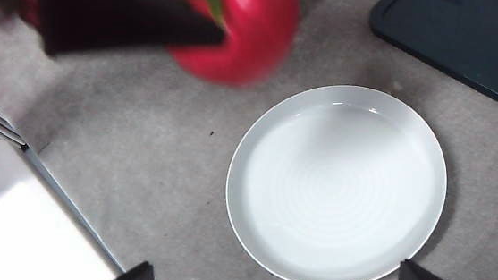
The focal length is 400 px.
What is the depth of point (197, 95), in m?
0.443
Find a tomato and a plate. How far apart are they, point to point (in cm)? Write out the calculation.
Tomato: at (241, 18), depth ≈ 18.6 cm
Plate: at (337, 187), depth ≈ 35.2 cm
Gap in the image plane ≈ 10.8 cm
Depth gap = 35.2 - 18.6 = 16.6 cm
Total distance = √(gap in the image plane² + depth gap²) = √(10.8² + 16.6²) = 19.8 cm
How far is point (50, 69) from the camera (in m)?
0.529
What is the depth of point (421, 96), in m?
0.369
